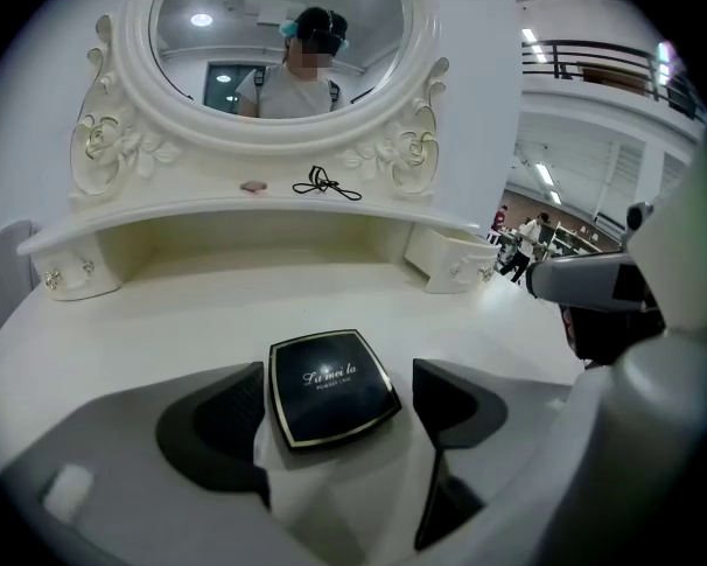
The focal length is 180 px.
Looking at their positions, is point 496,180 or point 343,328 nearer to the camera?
point 343,328

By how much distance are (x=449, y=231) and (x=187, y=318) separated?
1.169 feet

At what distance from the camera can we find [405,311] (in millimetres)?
188

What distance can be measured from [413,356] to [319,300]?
103 mm

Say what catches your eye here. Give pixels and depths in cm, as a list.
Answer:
- black compact (329, 388): 9.0 cm

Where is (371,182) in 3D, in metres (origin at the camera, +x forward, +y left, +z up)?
(0.289, -0.034, 0.180)

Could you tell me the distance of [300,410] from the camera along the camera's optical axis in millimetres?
78

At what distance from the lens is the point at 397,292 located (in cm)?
21.4

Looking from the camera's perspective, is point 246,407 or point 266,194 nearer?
point 246,407

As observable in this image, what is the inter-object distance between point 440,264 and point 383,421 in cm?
18.1

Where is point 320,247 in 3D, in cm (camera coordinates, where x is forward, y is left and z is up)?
(27.2, 5.3, 5.6)

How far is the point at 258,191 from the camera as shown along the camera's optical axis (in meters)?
0.154

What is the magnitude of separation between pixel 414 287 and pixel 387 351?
11.6cm

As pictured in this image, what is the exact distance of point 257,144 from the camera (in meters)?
0.175

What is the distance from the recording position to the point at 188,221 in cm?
17.7

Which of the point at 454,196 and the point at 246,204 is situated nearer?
the point at 246,204

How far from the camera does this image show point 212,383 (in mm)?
63

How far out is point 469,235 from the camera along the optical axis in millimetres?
286
